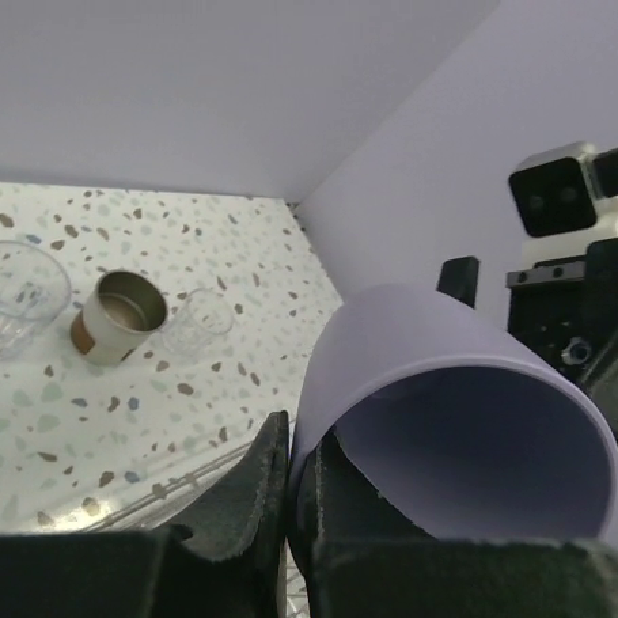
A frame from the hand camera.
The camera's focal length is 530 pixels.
the tan cup width across (inches)	2.7
the tan cup max extent (inches)	3.9
the tan cup distance from viewpoint (inches)	23.0
